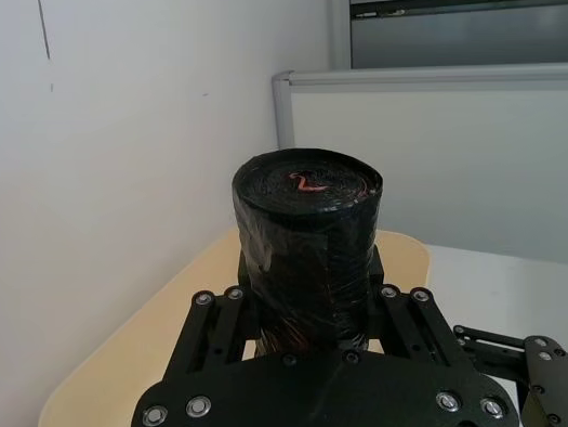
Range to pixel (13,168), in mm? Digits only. 325
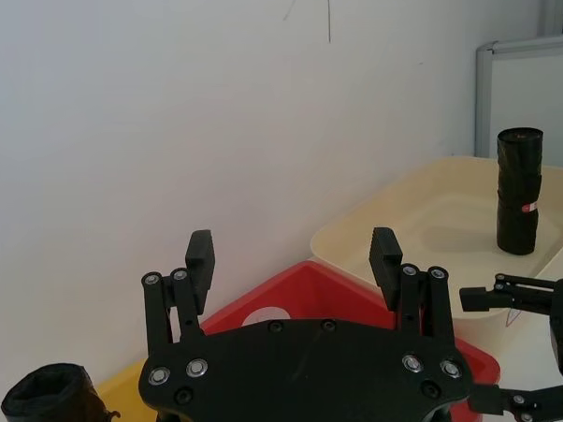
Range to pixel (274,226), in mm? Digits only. 523
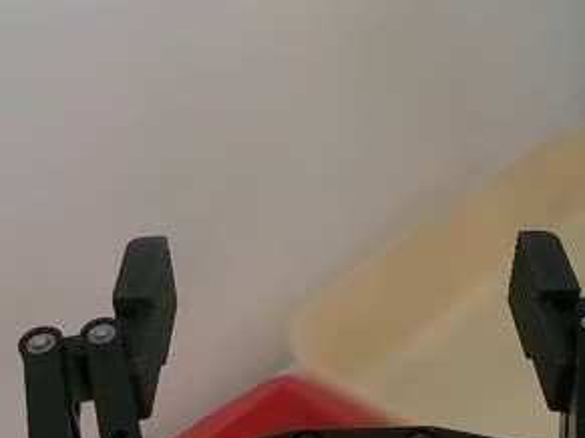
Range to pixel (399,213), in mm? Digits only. 590
